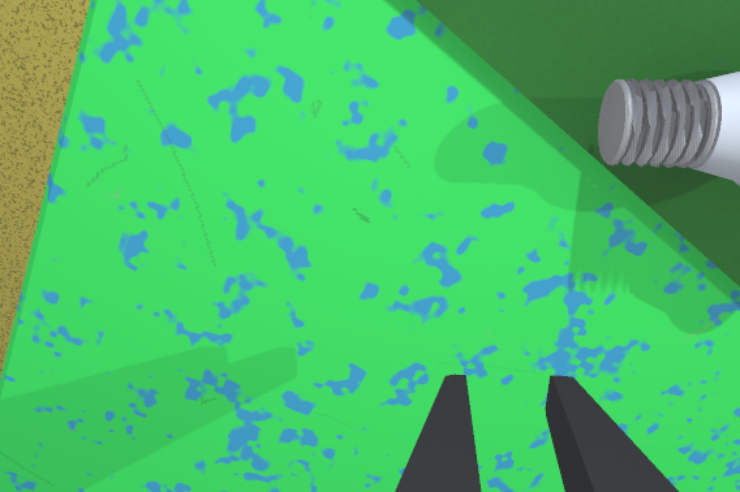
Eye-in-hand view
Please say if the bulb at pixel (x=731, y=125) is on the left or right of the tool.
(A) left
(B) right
(B) right
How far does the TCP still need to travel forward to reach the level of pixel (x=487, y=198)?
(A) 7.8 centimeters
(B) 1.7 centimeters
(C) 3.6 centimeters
(C) 3.6 centimeters
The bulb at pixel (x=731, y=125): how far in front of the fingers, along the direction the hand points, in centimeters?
1.4 centimeters
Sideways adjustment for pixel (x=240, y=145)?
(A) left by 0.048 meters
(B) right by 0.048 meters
(A) left by 0.048 meters
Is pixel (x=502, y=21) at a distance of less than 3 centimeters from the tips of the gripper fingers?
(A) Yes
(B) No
(B) No
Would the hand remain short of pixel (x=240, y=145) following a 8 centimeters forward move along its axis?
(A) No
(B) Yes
(A) No
